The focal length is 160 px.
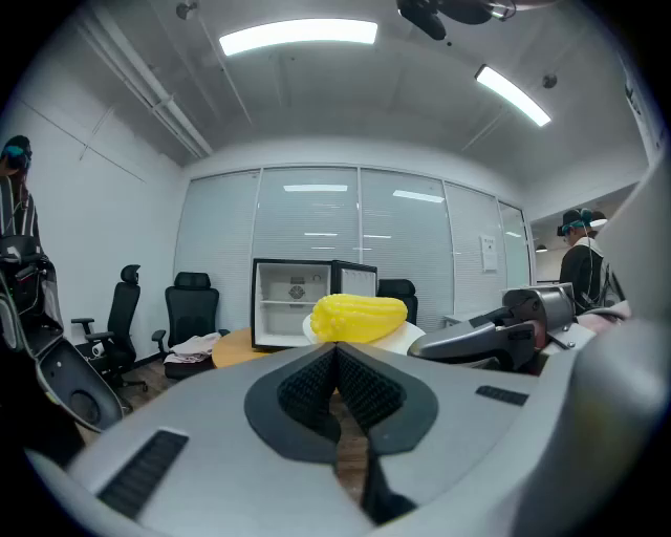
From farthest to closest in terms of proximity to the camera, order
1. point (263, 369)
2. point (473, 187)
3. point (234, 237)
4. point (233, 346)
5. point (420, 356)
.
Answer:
point (473, 187) → point (234, 237) → point (233, 346) → point (420, 356) → point (263, 369)

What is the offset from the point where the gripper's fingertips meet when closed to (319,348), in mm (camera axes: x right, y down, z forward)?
(-19, 1, -12)

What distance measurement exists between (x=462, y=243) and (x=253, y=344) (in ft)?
7.216

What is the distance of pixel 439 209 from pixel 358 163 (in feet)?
3.533

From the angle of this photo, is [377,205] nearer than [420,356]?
No

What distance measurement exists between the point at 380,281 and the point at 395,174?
1245 millimetres

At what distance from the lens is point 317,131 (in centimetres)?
160.3

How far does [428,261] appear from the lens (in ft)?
4.960

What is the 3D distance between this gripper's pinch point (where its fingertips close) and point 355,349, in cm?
1.6

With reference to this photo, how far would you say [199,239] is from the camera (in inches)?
55.18

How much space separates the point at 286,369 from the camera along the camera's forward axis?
69 mm

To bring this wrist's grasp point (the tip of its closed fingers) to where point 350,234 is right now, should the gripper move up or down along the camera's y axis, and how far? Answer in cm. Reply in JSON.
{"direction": "up", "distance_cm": 36.0}

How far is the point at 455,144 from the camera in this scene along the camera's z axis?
5.623 ft

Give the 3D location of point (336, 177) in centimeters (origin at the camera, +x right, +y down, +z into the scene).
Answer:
(0.4, -94.5, 155.2)

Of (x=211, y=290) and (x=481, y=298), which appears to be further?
(x=481, y=298)

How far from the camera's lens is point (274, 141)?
1563 millimetres

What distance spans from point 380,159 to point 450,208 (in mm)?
1016

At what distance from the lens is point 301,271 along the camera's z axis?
95.5 centimetres

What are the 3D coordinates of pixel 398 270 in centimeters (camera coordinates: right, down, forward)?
(61.8, 3.5, 148.3)

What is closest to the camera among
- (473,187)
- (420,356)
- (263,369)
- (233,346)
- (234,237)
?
(263,369)

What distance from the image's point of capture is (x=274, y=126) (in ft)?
5.191

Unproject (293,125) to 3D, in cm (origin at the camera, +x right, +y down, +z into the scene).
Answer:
(-54.8, -181.8, 159.6)

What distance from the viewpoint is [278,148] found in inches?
61.25

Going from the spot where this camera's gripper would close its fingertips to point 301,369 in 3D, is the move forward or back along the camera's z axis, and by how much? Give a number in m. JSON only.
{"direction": "back", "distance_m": 0.039}

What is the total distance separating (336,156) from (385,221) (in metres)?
0.933

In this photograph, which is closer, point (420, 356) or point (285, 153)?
point (420, 356)

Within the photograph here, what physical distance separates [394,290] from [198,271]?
1.957 metres
